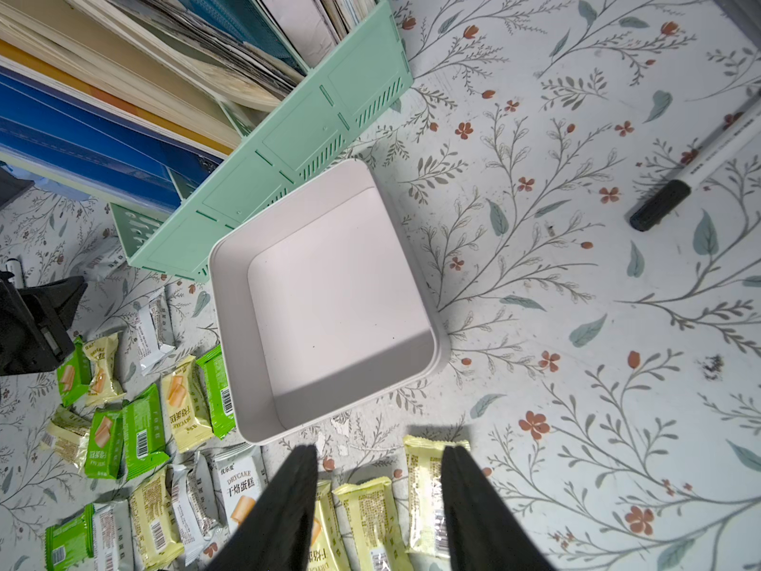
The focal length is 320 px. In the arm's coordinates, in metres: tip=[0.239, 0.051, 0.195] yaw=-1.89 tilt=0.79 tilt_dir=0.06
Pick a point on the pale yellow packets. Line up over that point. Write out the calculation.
Pale yellow packets: pixel (425, 493)
Going straight down, the gripper lands at: (462, 403)
Offset right in the image ≈ -0.030 m
Offset up in the image ≈ -0.062 m
Image right, in the arm's axes = (cos(yaw), sin(yaw)) = (cos(-1.89), sin(-1.89)) = (-0.314, -0.949)
Image up, in the arm's axes = (-sin(yaw), cos(yaw)) = (0.949, -0.314)
Move = offset right * image right + offset up * image up = -0.030 * (-0.314, -0.949) + (-0.062) * (0.949, -0.314) = (-0.049, 0.048) m
Goal = tip + move = (0.239, 0.051) + (-0.049, 0.048) = (0.190, 0.099) m
Distance to move = sqrt((-0.049)^2 + 0.048^2) = 0.069 m
Lined up to begin with (within 0.02 m)? 0.069 >= 0.02, so no
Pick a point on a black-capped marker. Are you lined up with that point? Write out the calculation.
Black-capped marker: pixel (725, 148)
Going straight down, the gripper lands at: (462, 403)
Offset right in the image ≈ 0.192 m
Offset up in the image ≈ 0.168 m
Image right, in the arm's axes = (cos(yaw), sin(yaw)) = (cos(-1.89), sin(-1.89)) = (-0.314, -0.949)
Image up, in the arm's axes = (-sin(yaw), cos(yaw)) = (0.949, -0.314)
Move = offset right * image right + offset up * image up = 0.192 * (-0.314, -0.949) + 0.168 * (0.949, -0.314) = (0.099, -0.235) m
Goal = tip + move = (0.239, 0.051) + (0.099, -0.235) = (0.338, -0.184) m
Distance to move = sqrt(0.099^2 + (-0.235)^2) = 0.255 m
Lined up (within 0.02 m)? 0.255 >= 0.02, so no
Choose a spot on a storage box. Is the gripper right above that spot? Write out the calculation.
Storage box: pixel (335, 296)
Going straight down, the gripper lands at: (462, 403)
Offset right in the image ≈ -0.122 m
Offset up in the image ≈ 0.091 m
Image right, in the arm's axes = (cos(yaw), sin(yaw)) = (cos(-1.89), sin(-1.89)) = (-0.314, -0.949)
Image up, in the arm's axes = (-sin(yaw), cos(yaw)) = (0.949, -0.314)
Move = offset right * image right + offset up * image up = -0.122 * (-0.314, -0.949) + 0.091 * (0.949, -0.314) = (0.125, 0.087) m
Goal = tip + move = (0.239, 0.051) + (0.125, 0.087) = (0.364, 0.138) m
Distance to move = sqrt(0.125^2 + 0.087^2) = 0.152 m
Lined up (within 0.02 m)? 0.152 >= 0.02, so no
